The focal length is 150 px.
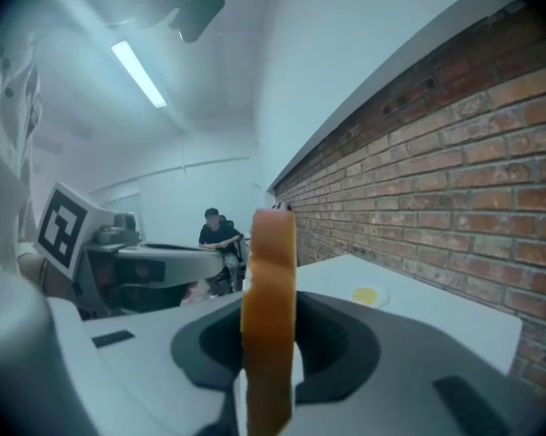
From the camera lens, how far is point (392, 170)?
1.473ft

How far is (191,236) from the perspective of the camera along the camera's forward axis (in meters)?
2.542

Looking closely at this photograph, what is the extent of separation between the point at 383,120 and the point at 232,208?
2483 mm

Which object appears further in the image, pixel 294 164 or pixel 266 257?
pixel 294 164

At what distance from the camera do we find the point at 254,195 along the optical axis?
2.671m

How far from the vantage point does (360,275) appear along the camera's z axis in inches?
21.19

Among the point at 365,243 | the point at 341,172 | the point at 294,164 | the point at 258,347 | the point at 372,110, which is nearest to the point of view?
the point at 258,347

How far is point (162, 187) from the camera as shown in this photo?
2.415 m

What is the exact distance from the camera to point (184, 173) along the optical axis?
2.466 m

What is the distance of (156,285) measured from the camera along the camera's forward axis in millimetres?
114

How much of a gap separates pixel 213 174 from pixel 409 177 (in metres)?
2.716

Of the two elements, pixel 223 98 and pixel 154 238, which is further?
pixel 154 238

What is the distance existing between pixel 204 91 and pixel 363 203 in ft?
8.802

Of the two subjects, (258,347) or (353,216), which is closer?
(258,347)

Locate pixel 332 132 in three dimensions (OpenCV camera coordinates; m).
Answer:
(0.334, -0.492, 0.756)

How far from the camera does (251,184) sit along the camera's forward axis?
265.5 centimetres

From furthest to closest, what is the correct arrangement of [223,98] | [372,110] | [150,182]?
1. [150,182]
2. [223,98]
3. [372,110]

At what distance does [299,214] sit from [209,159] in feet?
6.550

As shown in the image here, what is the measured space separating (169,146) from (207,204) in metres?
1.340

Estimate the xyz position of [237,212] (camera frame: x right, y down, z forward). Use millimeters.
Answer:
(-635, -106, 2642)

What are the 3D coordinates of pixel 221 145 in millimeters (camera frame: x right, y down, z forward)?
(-947, -1313, 2534)

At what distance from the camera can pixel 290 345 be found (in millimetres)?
67

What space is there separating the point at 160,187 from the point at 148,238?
99.4cm
